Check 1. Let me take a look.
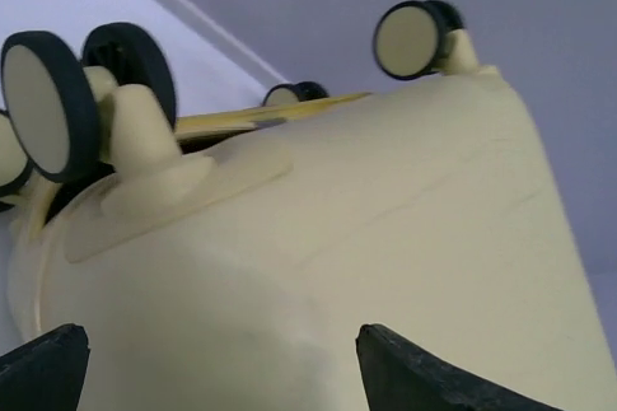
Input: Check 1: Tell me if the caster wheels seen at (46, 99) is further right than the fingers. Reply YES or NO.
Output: NO
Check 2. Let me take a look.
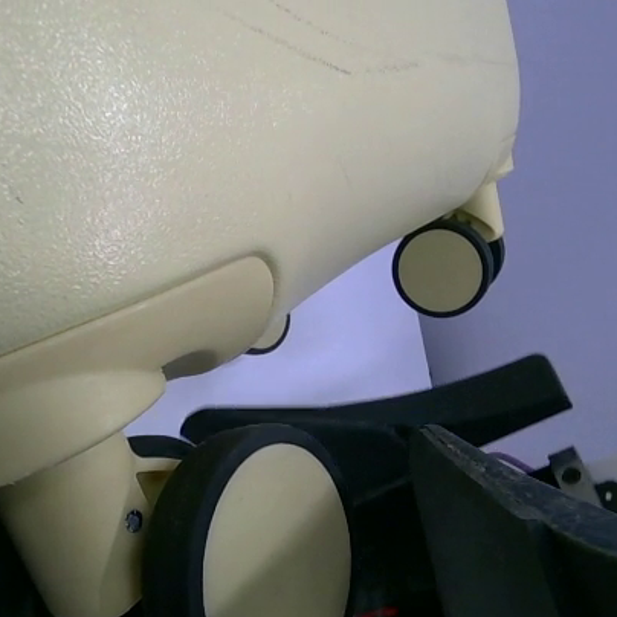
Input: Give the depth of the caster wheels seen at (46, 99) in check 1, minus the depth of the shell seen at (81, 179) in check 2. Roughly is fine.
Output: 96 millimetres
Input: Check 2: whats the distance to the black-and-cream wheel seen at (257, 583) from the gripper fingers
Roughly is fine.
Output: 46 millimetres
